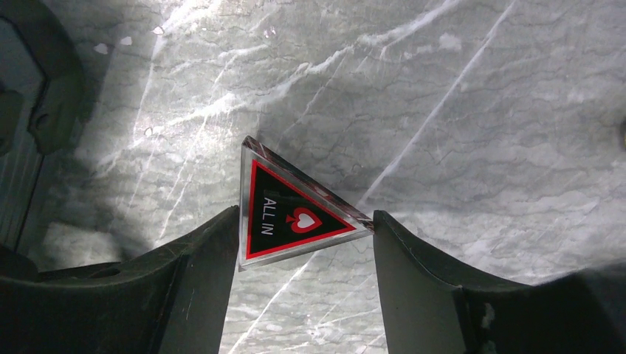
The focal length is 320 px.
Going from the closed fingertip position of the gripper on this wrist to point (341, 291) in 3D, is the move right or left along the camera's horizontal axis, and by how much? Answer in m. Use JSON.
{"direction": "right", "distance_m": 0.019}

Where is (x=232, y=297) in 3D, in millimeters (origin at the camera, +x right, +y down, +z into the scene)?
(-52, 73, 190)

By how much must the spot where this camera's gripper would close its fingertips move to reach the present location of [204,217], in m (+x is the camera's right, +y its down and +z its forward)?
(-0.052, 0.002, 0.012)

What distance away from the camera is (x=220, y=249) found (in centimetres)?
11.5

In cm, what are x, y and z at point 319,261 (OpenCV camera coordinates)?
(0.0, 4.7, 17.4)

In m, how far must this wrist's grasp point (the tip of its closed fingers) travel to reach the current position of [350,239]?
0.024

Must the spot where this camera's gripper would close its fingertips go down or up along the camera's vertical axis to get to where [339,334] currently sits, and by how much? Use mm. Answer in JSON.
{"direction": "down", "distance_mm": 85}

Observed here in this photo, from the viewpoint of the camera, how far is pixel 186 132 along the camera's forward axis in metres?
0.138

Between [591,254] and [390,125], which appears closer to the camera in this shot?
[390,125]

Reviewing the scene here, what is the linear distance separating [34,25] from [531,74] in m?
0.169

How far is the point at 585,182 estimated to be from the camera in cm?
14.8

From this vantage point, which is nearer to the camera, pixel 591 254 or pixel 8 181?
pixel 8 181

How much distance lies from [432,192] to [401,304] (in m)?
0.071

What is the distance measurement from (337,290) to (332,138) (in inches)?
3.76

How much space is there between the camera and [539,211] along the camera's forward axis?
156 mm

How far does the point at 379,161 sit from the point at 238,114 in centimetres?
6.4

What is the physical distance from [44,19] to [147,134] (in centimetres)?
5.2

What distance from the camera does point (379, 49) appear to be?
120 millimetres

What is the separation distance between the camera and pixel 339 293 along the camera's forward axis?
0.187 m

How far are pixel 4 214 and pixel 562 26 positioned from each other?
0.217m

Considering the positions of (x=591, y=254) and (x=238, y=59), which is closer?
(x=238, y=59)

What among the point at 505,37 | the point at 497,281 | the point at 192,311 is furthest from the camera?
the point at 505,37

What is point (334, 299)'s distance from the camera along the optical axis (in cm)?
19.0

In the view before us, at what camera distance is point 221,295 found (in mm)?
117

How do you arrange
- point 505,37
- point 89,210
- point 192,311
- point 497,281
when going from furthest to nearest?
point 89,210 > point 505,37 > point 192,311 > point 497,281

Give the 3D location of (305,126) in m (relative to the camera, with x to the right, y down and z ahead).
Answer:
(-0.006, -0.021, 0.136)

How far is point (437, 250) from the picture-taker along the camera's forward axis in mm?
95
